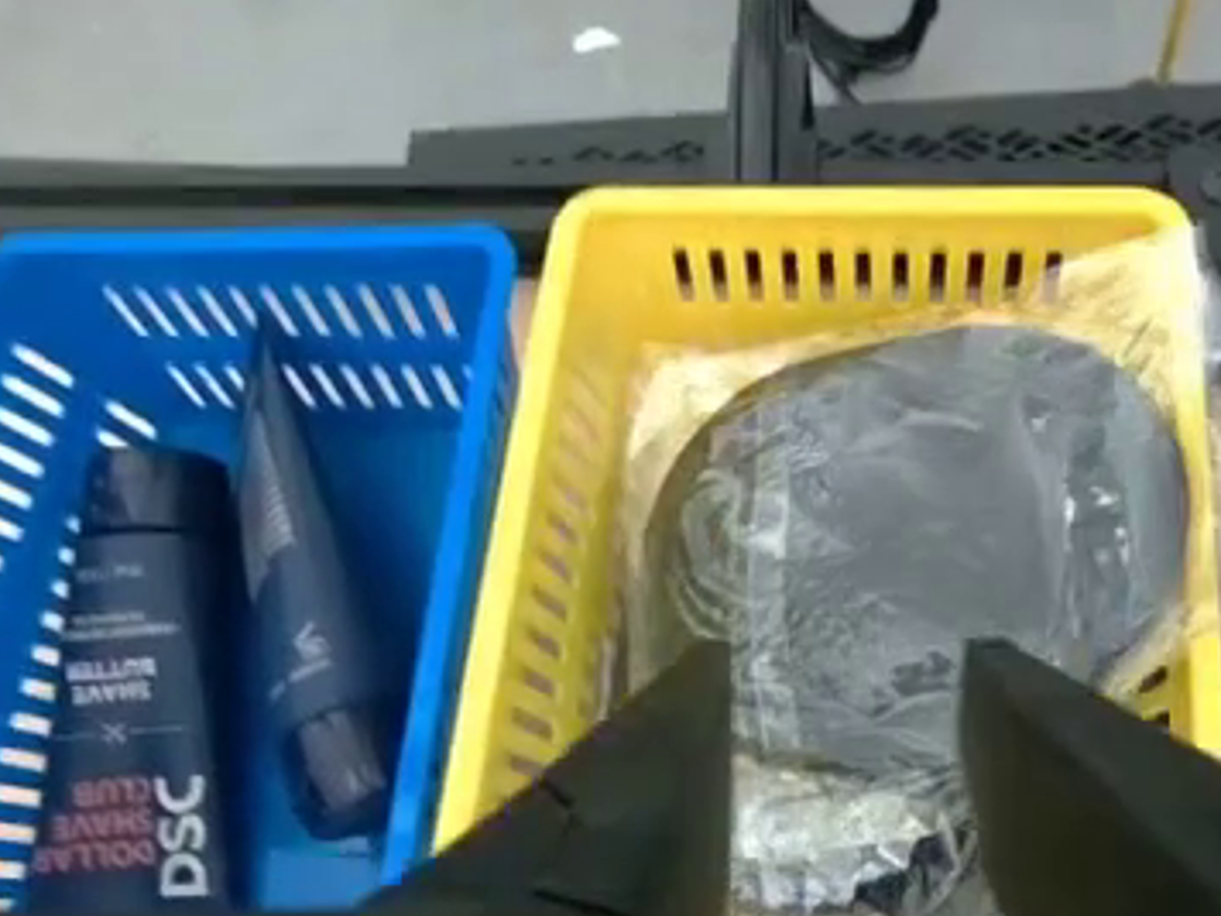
Which edge of the photo, left or right, is the dark tube nearer to? Format: JSON
Answer:
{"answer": "left"}
For a narrow frame that holds only half the photo, left or right, which half should go in so the dark tube is included? Format: JSON
Answer:
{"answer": "left"}
If the photo were rotated a quarter turn counterclockwise, would the dark bottle seen at <132, 742> end up nearer the top or bottom? Format: JSON
Answer:
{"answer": "bottom"}
